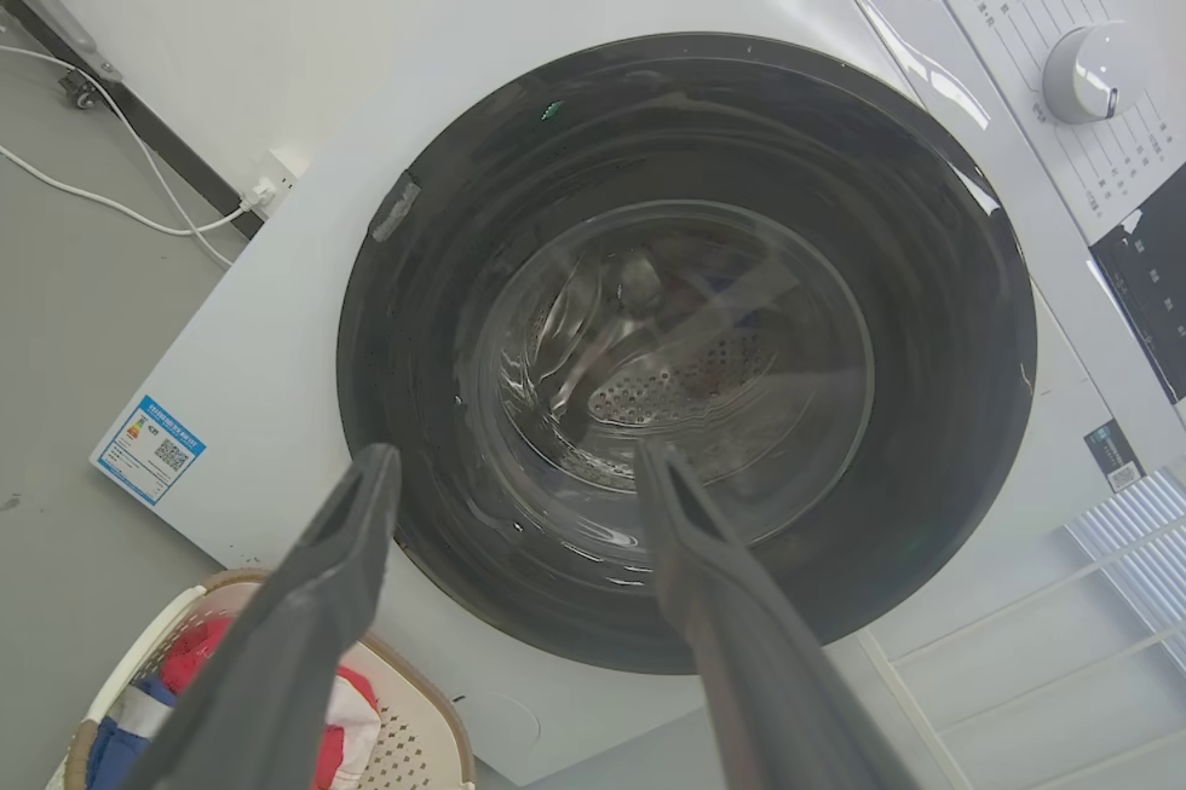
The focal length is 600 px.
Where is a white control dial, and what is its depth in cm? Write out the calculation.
Location: (1092, 74)
Endpoints: (1043, 83), (1133, 65)
Size in pixels = sqrt((1133 - 1043)**2 + (83 - 65)**2) = 92 px
True size ~ 5.4 cm
Depth = focal length * true size / size in pixels = 600 * 5.4 / 92 = 35.2 cm
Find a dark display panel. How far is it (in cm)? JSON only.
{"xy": [1170, 283], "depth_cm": 40.0}
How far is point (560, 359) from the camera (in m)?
0.496
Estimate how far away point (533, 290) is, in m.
0.460
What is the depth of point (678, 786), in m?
1.020
